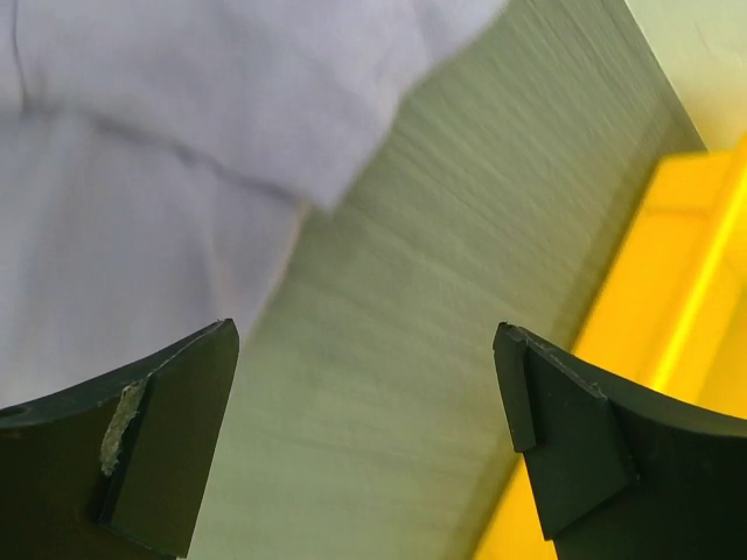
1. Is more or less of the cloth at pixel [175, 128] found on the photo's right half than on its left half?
Less.
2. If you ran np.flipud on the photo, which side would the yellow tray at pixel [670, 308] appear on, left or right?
Right.
